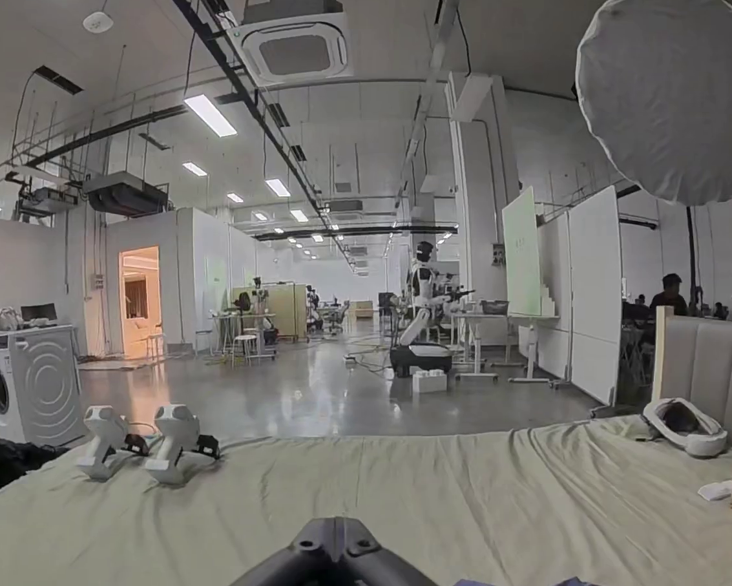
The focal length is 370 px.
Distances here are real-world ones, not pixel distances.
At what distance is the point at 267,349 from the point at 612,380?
5.34 metres

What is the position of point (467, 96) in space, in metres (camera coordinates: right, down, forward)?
(1.304, -2.551, 4.256)

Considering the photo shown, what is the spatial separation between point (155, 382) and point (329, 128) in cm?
568.2

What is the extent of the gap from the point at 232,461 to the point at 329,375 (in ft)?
12.05

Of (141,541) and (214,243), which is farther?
(214,243)

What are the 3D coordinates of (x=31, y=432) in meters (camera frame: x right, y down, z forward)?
(-2.078, 0.756, 1.510)

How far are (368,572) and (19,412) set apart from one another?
2571 mm

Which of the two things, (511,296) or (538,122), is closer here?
(511,296)

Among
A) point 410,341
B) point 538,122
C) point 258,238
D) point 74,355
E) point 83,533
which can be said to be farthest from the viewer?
point 258,238

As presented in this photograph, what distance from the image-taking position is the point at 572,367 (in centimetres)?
328.5

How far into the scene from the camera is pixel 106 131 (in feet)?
14.13

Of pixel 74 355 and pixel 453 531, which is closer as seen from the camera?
pixel 453 531

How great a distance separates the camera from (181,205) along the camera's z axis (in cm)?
724.7

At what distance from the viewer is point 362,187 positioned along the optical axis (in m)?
8.09

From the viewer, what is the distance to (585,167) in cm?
665.9

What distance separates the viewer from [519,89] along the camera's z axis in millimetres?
6138

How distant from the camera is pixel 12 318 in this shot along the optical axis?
163.9cm

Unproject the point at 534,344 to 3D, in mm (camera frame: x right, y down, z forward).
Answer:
(2072, 562, 4190)

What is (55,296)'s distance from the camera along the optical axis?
563.2cm

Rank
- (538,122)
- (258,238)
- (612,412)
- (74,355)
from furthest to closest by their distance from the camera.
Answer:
(258,238), (538,122), (612,412), (74,355)

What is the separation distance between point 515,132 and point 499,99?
2.592 feet

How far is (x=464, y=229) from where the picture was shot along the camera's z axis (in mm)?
6109

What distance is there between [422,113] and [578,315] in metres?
4.76
